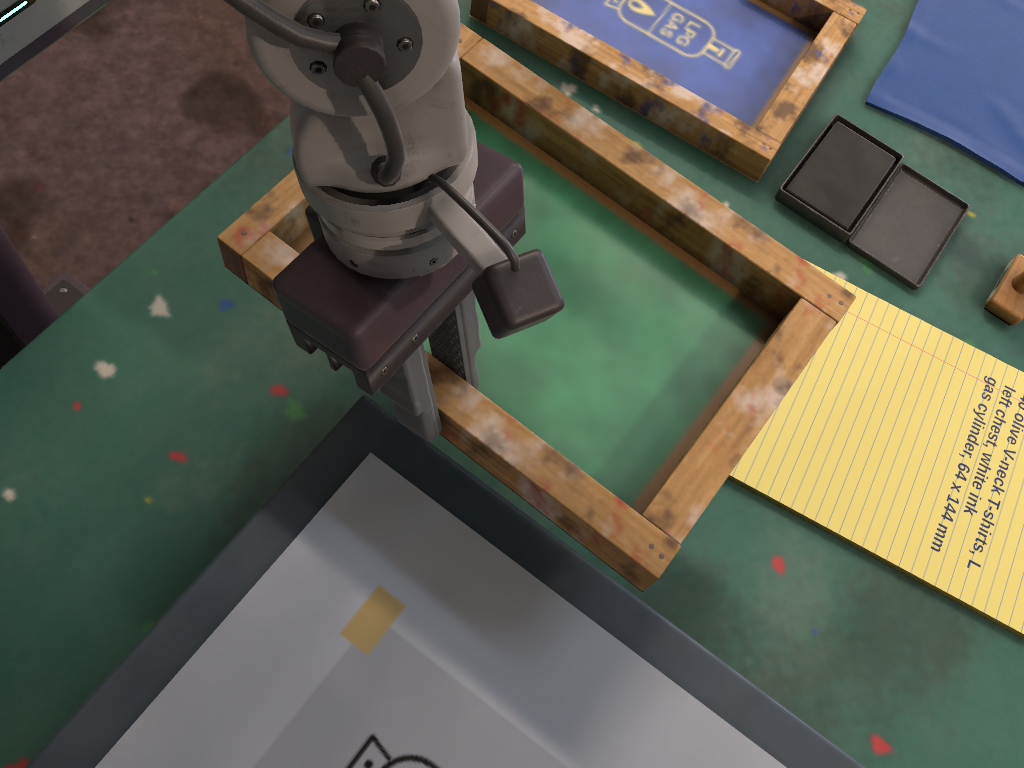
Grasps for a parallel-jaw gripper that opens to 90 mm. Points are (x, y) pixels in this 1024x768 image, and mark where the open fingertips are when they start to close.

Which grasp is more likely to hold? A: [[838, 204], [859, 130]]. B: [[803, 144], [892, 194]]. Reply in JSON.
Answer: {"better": "B", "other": "finger_hits_object"}

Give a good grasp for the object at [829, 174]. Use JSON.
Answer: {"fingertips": [[794, 159], [875, 223]]}

